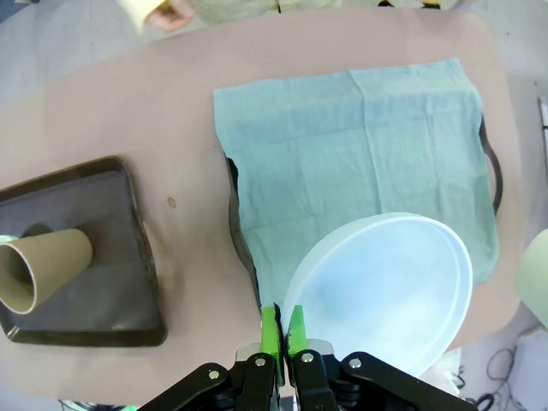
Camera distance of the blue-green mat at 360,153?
16.1in
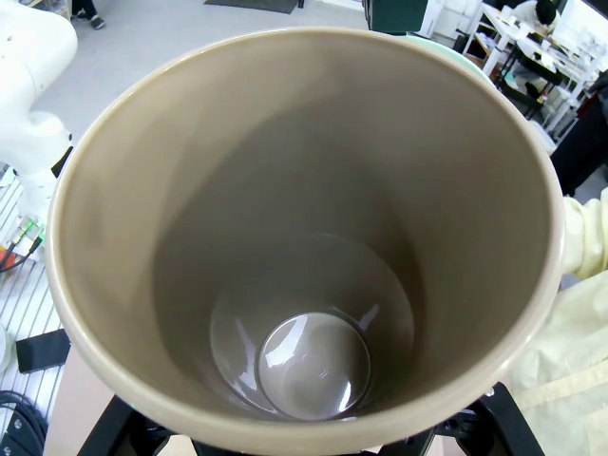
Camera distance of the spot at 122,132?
2.4in
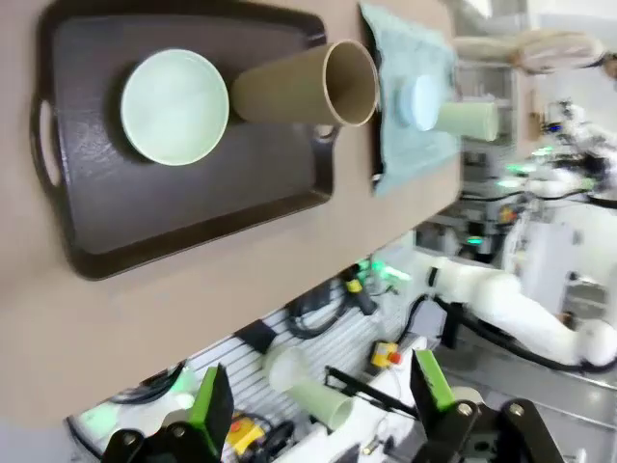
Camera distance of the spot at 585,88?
114.7in
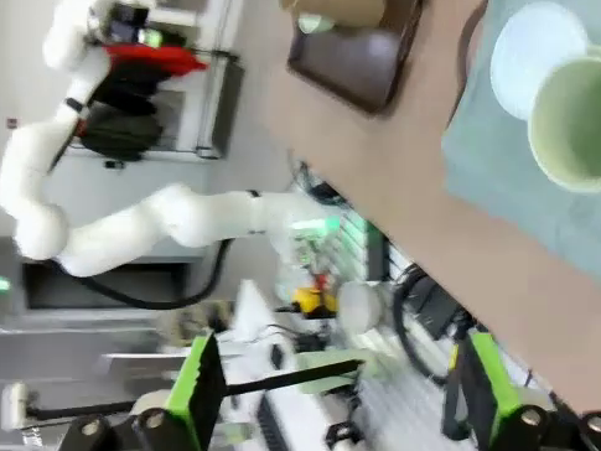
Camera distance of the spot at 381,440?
35.1in
